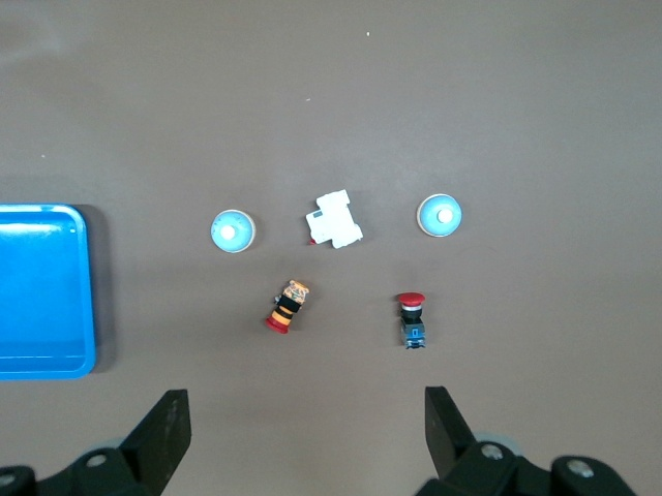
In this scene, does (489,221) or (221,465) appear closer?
(489,221)

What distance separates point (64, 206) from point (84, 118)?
136mm

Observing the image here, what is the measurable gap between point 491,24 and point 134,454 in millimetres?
666

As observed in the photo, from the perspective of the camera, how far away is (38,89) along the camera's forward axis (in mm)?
584

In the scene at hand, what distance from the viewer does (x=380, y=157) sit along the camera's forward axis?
596 millimetres

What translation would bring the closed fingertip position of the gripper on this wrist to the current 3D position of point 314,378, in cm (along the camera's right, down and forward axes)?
(-1.8, 14.5, 46.8)

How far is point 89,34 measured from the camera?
0.576 metres

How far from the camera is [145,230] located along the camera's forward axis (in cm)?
60.6

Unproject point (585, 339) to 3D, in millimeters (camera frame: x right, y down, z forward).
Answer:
(398, 142, 625)

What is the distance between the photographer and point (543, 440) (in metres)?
0.643

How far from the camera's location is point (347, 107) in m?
0.588

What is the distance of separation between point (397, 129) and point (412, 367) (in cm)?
36.7

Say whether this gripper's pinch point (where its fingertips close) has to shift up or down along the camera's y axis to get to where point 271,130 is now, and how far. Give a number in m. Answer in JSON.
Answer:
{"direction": "up", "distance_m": 0.236}

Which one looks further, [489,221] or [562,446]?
[562,446]

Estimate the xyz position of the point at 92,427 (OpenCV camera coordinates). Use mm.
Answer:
(-389, 287, 640)

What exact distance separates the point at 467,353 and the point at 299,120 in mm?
442

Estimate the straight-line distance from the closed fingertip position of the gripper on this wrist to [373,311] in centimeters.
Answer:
46.4

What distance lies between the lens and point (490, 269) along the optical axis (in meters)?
0.613

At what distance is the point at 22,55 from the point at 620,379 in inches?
40.76

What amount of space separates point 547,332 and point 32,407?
828 mm

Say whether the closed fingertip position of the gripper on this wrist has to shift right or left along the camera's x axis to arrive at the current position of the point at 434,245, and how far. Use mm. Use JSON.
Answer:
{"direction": "right", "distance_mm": 165}

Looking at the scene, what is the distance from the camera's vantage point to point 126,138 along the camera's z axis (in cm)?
59.2

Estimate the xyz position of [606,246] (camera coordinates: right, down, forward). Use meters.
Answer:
(0.419, -0.005, 0.609)

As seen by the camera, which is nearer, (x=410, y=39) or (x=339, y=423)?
(x=410, y=39)

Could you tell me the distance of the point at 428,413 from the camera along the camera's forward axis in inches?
5.65
